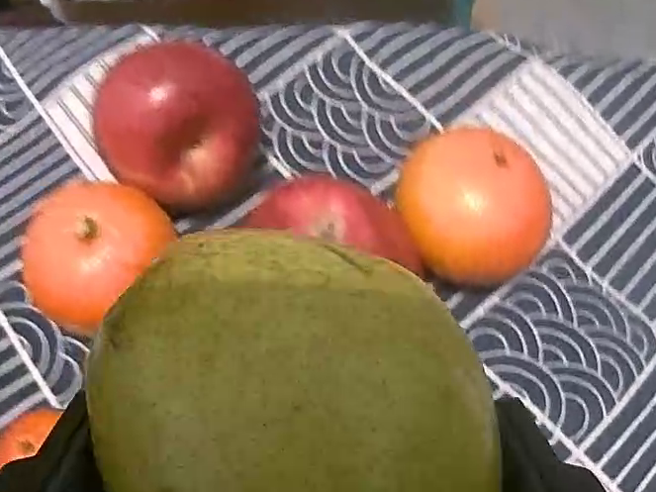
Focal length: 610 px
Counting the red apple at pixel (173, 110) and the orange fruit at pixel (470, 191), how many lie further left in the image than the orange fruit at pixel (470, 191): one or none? one
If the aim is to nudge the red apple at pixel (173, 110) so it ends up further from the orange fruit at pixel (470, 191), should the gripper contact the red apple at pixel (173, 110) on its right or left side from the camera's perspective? right
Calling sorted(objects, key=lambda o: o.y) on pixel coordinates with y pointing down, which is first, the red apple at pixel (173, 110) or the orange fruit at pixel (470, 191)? the red apple
